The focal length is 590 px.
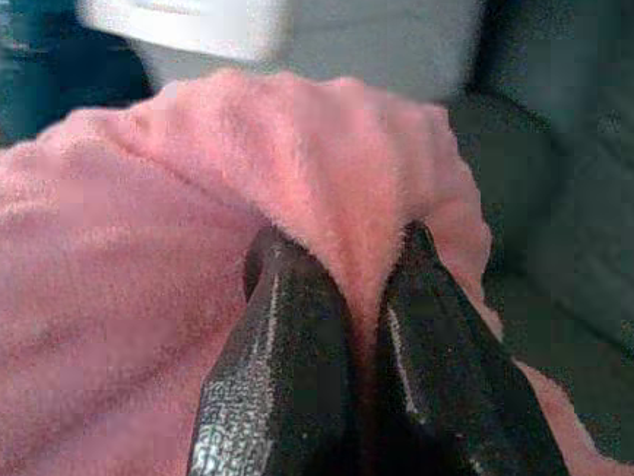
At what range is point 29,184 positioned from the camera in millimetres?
120

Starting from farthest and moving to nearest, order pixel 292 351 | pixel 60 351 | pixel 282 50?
pixel 282 50 > pixel 60 351 > pixel 292 351

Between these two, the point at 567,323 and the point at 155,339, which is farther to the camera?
the point at 567,323

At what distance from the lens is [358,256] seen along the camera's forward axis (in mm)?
77

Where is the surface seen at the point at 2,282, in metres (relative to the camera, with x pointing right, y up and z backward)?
(-0.054, -0.008, -0.100)

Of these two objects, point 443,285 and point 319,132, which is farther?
point 319,132

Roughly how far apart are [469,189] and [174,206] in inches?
2.49

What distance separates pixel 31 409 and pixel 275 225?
4.6cm

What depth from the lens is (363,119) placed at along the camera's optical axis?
0.347 ft

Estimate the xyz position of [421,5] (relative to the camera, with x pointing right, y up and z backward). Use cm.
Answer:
(11.1, 24.7, -61.3)

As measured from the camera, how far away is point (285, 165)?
0.298 ft

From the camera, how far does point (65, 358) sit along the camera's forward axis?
9.4cm

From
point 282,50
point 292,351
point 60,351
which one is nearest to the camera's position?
point 292,351

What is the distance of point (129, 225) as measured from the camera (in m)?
0.111

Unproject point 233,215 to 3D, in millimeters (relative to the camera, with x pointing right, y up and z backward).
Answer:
(-16, 4, -110)

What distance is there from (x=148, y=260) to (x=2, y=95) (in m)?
0.859

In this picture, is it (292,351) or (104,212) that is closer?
(292,351)

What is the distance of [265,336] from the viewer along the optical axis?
6.5cm

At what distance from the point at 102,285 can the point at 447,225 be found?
6.5 cm

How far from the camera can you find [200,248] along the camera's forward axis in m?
0.110

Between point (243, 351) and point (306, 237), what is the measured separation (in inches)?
0.78

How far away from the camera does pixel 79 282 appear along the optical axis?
0.334 feet

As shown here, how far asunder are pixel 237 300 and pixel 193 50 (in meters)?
0.505
